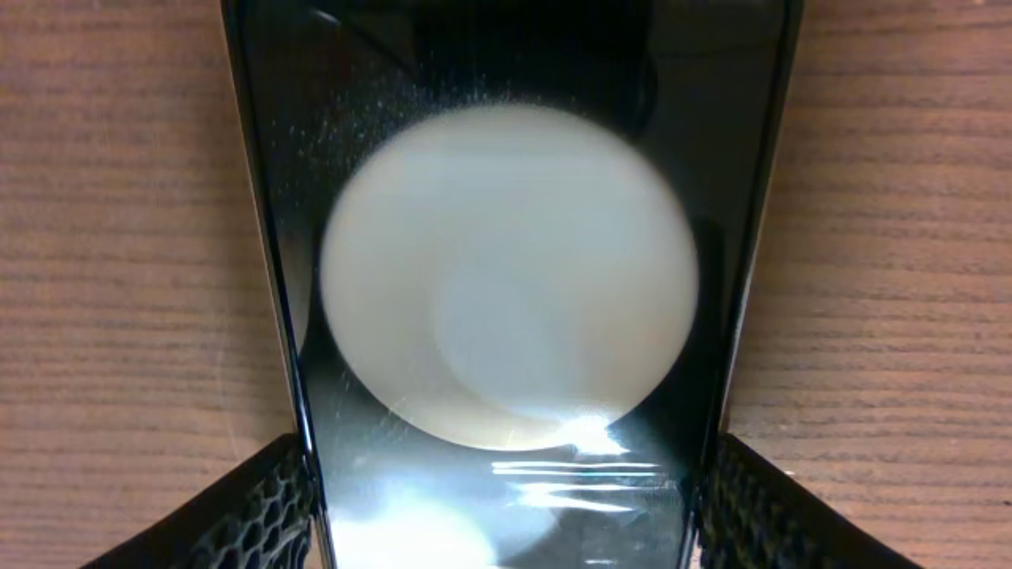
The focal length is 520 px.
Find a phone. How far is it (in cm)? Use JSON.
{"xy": [666, 68], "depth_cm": 6.8}
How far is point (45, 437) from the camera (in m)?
0.10
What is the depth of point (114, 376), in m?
0.09
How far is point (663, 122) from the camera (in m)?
0.07
